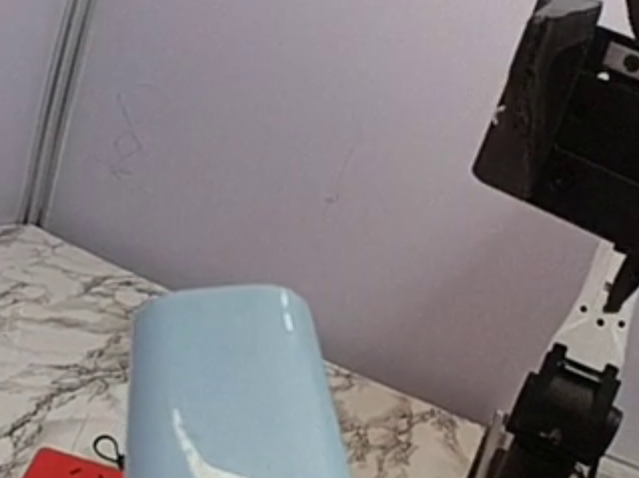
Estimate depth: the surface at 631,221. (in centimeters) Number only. 19.7
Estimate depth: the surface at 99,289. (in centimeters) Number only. 78.6
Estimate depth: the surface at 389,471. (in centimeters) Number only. 58.2
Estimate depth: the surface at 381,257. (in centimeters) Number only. 80.7
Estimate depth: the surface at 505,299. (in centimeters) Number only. 76.0
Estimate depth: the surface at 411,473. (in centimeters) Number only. 58.5
